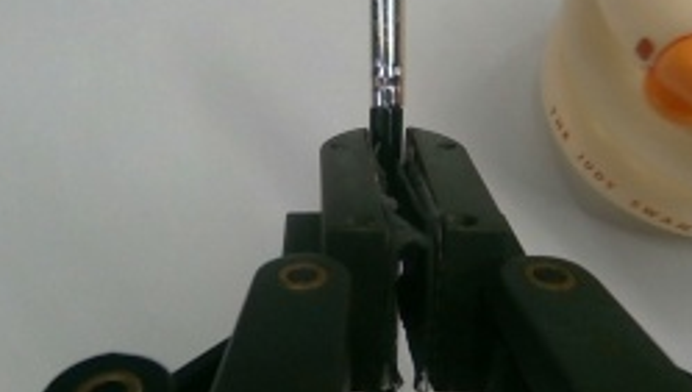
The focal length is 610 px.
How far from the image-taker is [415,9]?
233 mm

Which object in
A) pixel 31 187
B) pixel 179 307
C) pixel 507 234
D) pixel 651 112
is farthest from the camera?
pixel 31 187

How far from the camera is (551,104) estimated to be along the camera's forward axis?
0.629ft

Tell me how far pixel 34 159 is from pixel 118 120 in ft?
0.12

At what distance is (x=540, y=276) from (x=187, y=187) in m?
0.17

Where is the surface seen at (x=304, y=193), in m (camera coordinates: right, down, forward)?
(-0.015, -0.001, 0.215)

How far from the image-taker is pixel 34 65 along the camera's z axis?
9.66 inches

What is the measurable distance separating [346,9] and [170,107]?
3.10 inches

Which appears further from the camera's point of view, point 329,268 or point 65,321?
point 65,321

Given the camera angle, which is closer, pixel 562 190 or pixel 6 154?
pixel 562 190

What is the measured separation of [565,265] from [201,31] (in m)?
0.20

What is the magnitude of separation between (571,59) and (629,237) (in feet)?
0.22

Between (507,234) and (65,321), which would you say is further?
(65,321)

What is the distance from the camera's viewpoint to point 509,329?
0.232 feet

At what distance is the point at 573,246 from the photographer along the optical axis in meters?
0.20

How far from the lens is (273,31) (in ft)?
0.78

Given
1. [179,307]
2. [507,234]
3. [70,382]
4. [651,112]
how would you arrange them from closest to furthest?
[70,382] < [507,234] < [651,112] < [179,307]

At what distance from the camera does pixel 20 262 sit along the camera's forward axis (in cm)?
21.9

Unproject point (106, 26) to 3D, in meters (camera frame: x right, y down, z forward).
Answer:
(-0.100, -0.071, 0.247)

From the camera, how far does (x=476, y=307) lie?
81 mm

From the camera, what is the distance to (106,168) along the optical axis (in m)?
0.23

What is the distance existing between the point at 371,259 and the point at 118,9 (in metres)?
0.21

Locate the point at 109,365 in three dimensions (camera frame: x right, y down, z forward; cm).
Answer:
(-2.4, 1.7, 6.1)
